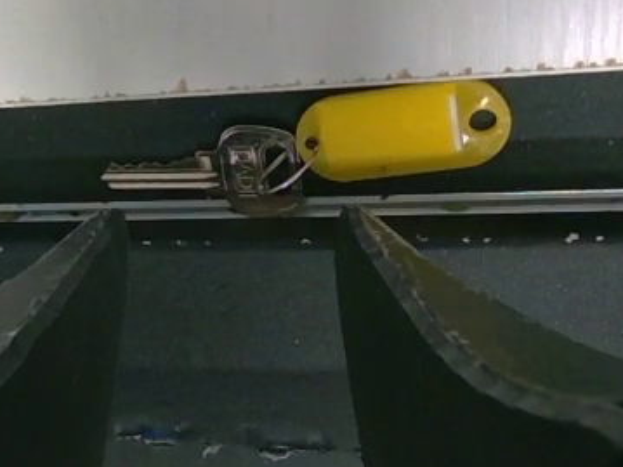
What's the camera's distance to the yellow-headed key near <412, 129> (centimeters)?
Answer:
15.2 cm
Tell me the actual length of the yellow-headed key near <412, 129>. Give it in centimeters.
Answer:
4.4 cm
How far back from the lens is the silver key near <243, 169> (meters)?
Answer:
0.169 m
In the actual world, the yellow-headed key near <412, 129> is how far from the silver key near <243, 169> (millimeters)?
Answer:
39 mm
